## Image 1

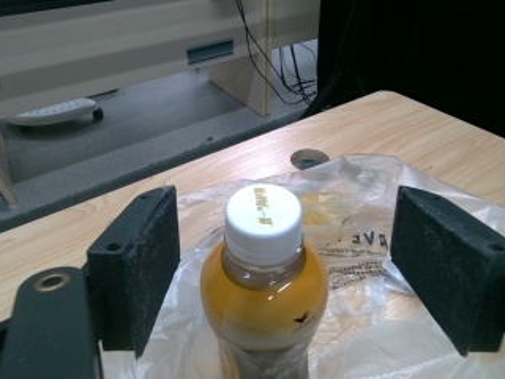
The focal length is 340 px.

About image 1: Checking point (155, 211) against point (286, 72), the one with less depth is point (155, 211).
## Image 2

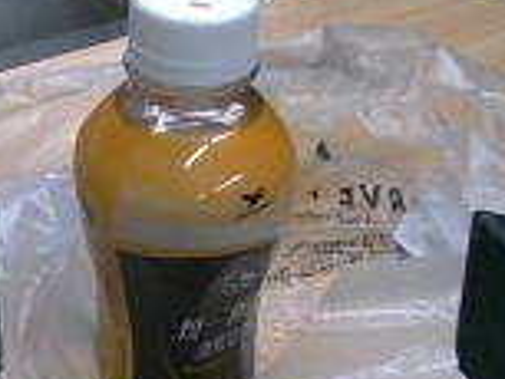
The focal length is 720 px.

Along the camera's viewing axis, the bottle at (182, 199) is 0.5 ft out.
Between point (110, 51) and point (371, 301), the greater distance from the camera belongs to point (110, 51).
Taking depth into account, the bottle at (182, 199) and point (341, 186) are 0.6 ft apart.
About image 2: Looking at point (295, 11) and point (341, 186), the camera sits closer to point (341, 186).
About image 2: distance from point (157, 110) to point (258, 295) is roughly 0.2 ft
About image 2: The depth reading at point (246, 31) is 0.5 ft.
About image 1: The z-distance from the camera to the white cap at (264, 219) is 0.4 ft.
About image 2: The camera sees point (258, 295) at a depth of 0.7 ft.
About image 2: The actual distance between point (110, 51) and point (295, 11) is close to 0.5 ft.
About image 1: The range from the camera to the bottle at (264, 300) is 0.4 ft.
